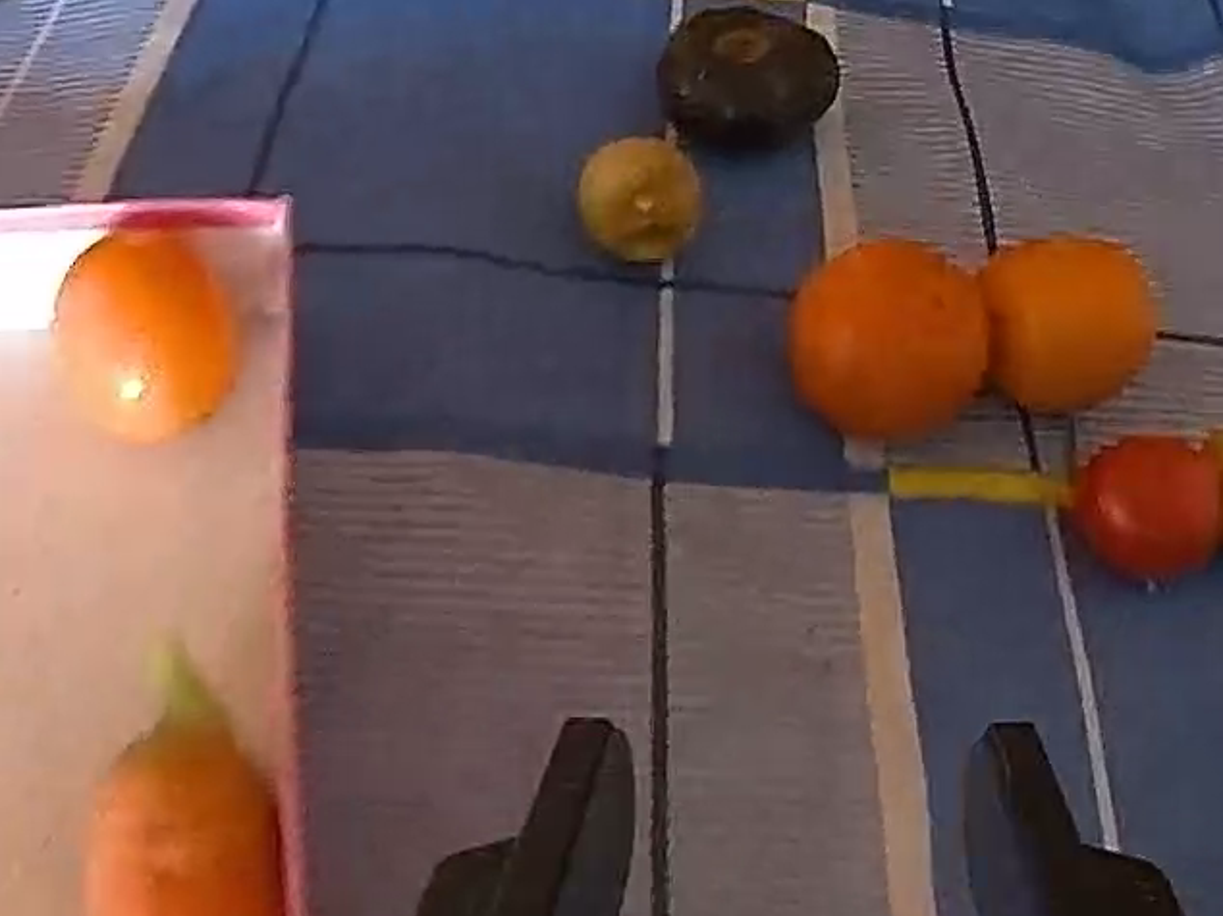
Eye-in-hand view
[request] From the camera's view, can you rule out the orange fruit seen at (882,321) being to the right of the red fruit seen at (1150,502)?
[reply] Yes
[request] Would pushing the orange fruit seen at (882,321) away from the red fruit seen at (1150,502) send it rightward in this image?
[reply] No
